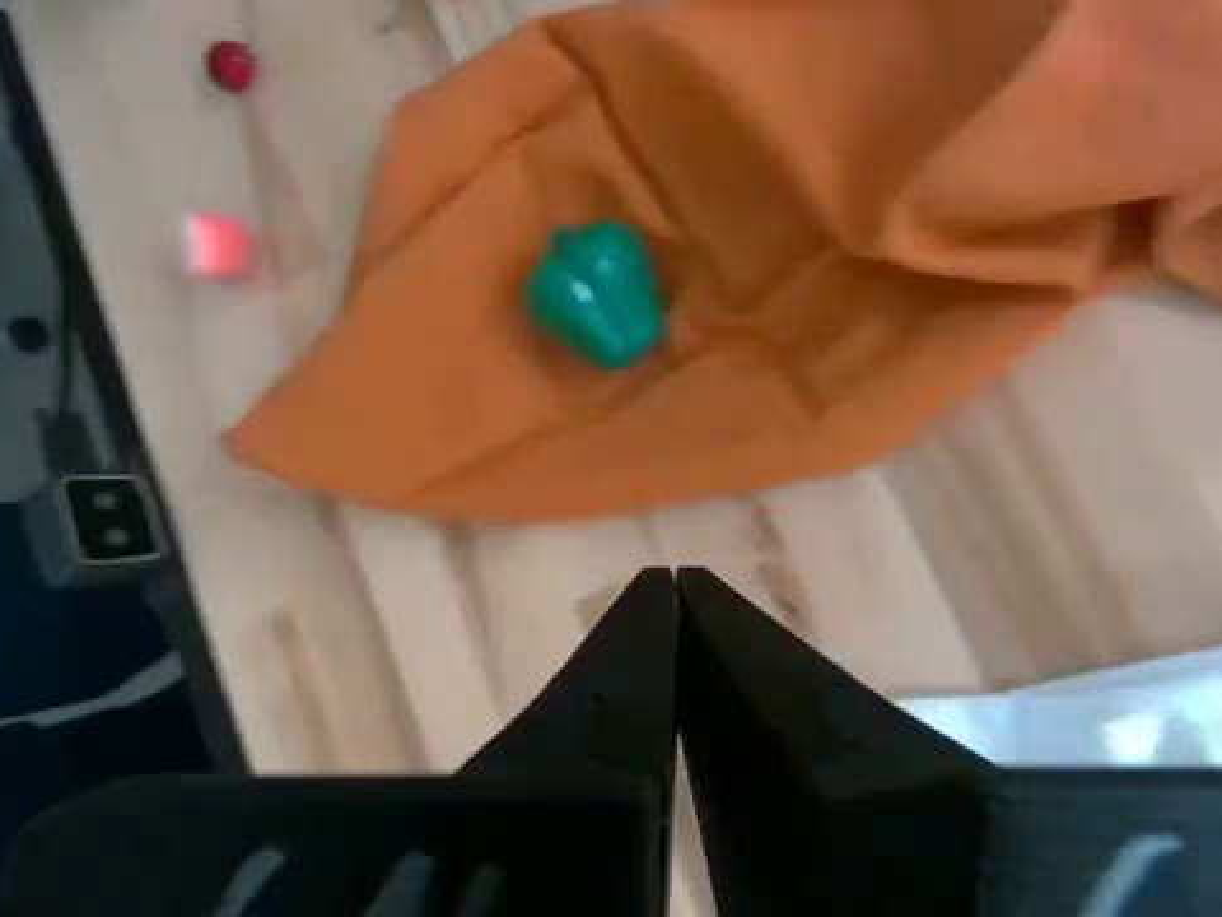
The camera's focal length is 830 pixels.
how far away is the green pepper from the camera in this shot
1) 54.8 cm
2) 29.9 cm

2) 29.9 cm

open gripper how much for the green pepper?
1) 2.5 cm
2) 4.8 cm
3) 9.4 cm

2) 4.8 cm

